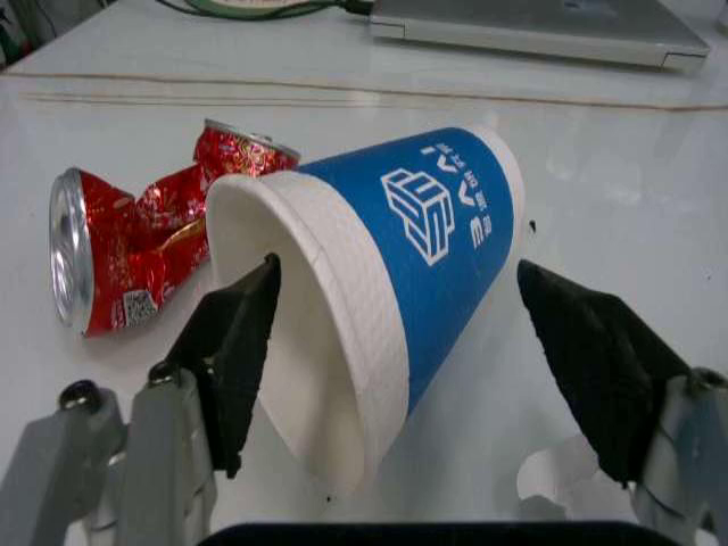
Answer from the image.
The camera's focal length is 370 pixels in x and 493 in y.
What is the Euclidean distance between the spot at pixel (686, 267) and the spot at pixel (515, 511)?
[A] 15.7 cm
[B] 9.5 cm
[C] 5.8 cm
A
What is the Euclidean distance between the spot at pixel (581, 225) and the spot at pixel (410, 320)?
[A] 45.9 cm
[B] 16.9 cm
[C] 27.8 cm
B
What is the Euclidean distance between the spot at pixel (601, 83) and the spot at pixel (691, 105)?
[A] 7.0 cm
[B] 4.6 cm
A
